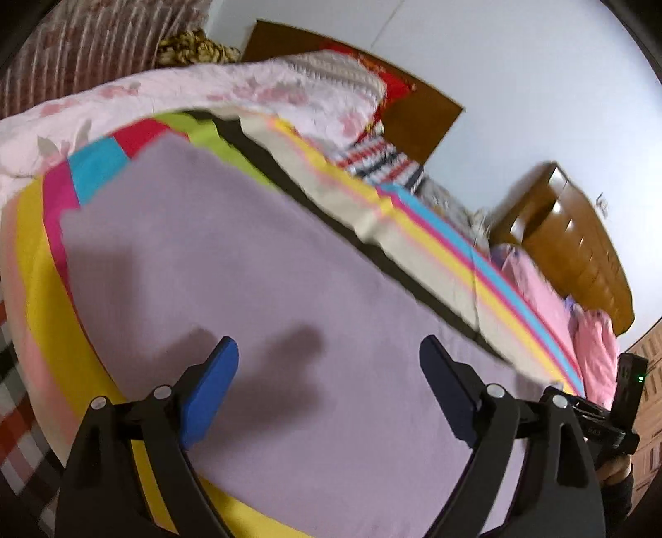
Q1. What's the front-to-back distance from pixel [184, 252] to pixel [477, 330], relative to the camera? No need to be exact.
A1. Just about 0.13 metres.

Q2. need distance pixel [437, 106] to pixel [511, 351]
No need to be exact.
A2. Around 1.38 metres, point to point.

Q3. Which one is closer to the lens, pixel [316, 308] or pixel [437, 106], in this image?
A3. That's pixel [316, 308].

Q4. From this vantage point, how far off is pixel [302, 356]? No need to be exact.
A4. About 0.15 metres from the camera.

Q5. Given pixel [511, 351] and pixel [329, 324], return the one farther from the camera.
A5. Pixel [511, 351] sits farther back.

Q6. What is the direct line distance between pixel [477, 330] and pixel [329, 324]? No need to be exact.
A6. Roughly 0.22 metres in a straight line.

